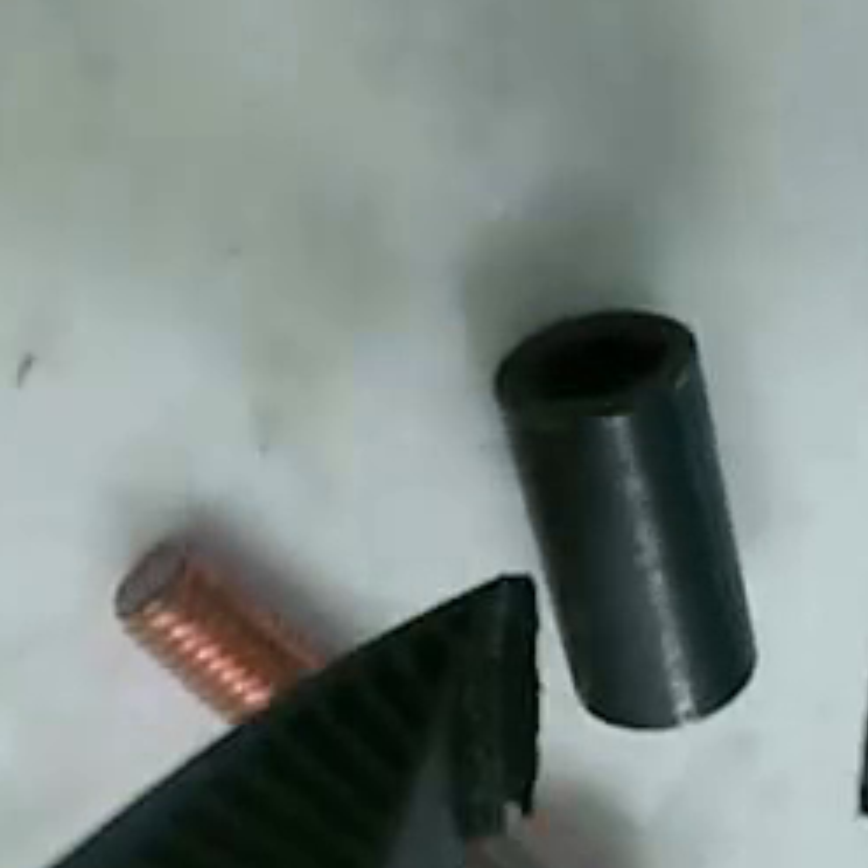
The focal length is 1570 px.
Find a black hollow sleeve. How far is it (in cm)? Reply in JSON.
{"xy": [603, 404], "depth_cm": 15.9}
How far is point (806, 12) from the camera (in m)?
0.16
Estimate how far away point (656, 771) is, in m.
0.21
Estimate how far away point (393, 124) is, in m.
0.15
